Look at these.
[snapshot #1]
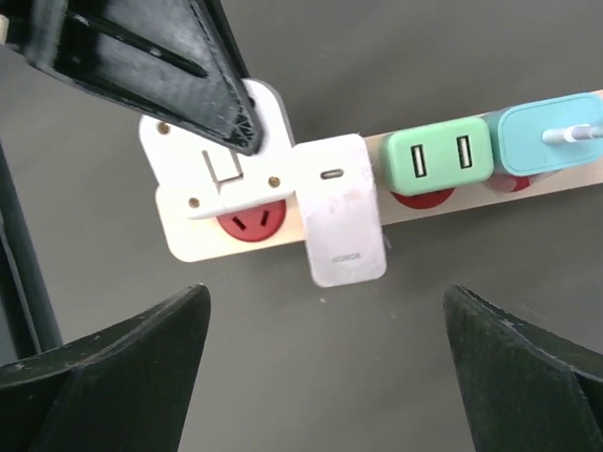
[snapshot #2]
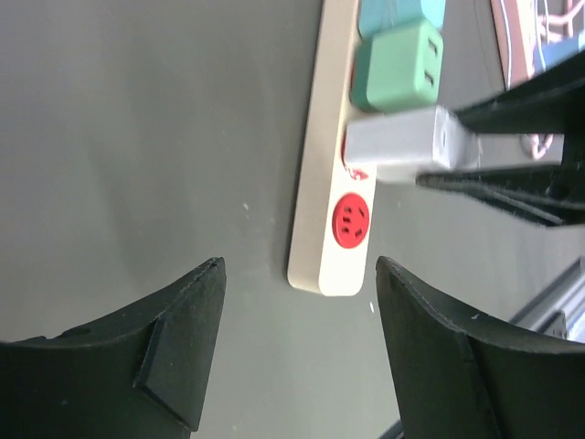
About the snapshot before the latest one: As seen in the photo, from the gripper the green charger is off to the right.
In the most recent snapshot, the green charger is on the right.
